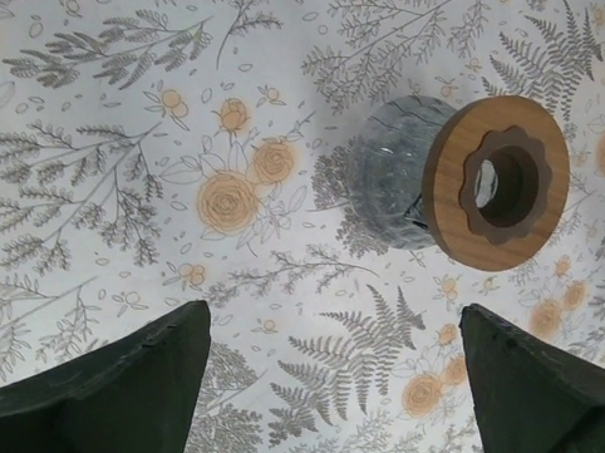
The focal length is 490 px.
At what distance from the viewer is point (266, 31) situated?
0.32m

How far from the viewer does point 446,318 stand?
0.41 metres

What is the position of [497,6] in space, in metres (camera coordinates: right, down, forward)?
(0.152, -0.171, 0.375)

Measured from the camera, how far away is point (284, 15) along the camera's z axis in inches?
12.62

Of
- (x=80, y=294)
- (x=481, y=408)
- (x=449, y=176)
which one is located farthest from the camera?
(x=80, y=294)

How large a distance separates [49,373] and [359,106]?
294 millimetres

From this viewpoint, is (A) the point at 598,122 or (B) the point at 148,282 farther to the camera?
(A) the point at 598,122

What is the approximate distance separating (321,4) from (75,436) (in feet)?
1.02

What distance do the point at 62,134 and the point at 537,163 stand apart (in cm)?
27.2

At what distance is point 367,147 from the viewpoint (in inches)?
13.80

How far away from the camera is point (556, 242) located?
1.442 ft

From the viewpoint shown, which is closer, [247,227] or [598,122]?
[247,227]

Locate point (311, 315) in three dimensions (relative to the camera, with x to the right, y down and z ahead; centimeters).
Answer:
(0.7, 6.6, 36.3)

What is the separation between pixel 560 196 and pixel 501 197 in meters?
0.03

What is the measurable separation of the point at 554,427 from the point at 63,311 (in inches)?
11.48

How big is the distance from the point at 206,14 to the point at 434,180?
0.562 feet

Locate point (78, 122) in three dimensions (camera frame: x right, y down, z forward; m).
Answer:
(-0.127, -0.059, 0.291)

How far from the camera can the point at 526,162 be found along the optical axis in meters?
0.28

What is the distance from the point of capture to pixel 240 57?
315 mm

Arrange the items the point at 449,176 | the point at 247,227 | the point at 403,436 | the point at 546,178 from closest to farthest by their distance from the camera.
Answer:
the point at 449,176 < the point at 546,178 < the point at 247,227 < the point at 403,436

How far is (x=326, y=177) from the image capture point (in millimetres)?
349

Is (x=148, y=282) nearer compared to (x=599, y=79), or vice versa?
(x=148, y=282)

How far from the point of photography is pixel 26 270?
293 mm
